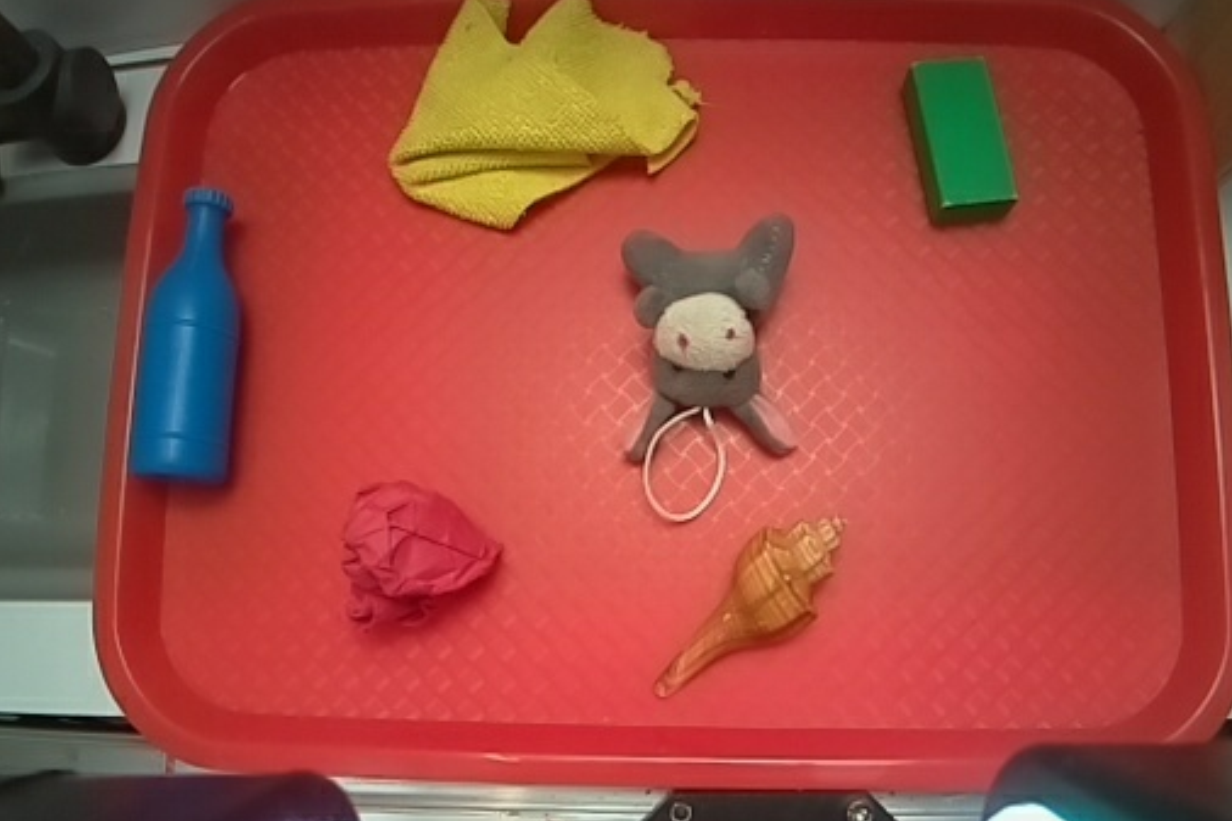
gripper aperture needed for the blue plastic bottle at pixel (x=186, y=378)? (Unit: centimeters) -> 3.4 cm.
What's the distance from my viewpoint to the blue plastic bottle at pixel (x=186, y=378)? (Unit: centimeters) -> 28.2 cm.
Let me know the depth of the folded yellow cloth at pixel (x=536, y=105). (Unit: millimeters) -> 298 mm.
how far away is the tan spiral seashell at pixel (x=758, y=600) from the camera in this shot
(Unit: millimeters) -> 265 mm.
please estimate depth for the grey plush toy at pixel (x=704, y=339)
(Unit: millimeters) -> 265 mm.
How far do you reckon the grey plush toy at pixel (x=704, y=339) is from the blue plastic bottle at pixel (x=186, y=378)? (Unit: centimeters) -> 18.6 cm.
